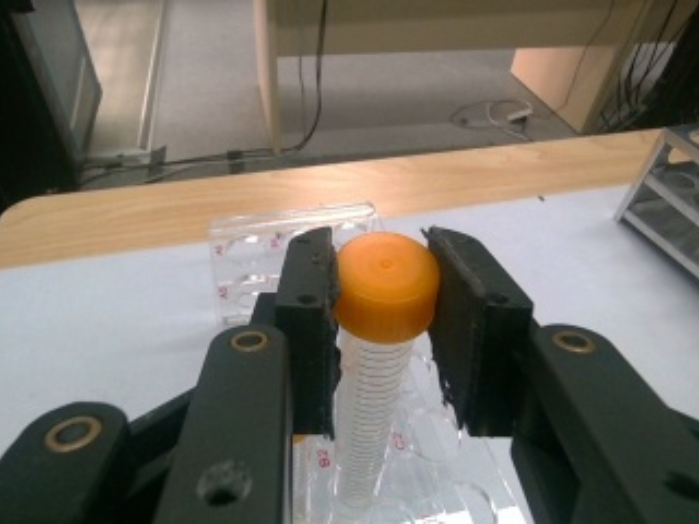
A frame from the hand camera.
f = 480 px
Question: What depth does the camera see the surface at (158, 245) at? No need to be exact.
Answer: Around 33 cm

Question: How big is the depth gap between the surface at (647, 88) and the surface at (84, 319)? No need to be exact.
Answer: Around 137 cm

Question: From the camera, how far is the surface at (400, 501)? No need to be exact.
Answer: Around 20 cm

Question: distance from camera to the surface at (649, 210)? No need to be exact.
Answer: Around 32 cm

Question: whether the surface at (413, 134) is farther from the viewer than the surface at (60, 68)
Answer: Yes

